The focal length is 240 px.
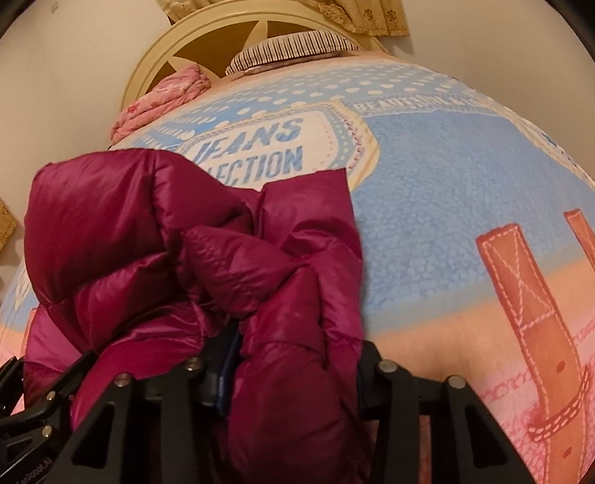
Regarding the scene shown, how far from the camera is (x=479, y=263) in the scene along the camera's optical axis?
11.8 cm

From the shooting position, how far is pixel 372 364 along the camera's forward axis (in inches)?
2.90

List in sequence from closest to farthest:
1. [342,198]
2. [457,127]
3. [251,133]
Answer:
[342,198] → [457,127] → [251,133]

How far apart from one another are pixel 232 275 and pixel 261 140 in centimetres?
25.4

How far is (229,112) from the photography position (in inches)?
18.55

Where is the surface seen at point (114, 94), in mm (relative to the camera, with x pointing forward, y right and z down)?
(1154, -1310, -1127)

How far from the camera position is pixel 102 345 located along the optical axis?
0.087 m

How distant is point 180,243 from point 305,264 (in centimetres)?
5.4

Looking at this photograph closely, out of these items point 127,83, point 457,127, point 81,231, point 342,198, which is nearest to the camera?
point 81,231

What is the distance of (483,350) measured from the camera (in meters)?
0.086

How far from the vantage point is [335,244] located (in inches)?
4.45

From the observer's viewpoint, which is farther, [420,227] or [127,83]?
[127,83]

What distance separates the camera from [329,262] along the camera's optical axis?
0.106 m

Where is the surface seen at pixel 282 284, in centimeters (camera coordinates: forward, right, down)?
(9.3, -0.6, 1.6)

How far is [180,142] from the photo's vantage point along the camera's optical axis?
1.357 ft

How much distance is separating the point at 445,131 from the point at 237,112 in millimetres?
397

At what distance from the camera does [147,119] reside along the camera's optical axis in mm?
914

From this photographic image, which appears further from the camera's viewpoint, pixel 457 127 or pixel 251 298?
pixel 457 127

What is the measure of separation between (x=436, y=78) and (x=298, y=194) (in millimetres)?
633

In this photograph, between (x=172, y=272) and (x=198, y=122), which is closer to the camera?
(x=172, y=272)

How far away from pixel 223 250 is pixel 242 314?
0.087 ft

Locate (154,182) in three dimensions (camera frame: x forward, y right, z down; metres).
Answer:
(0.093, -0.063, -0.028)

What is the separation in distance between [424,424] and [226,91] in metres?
1.007
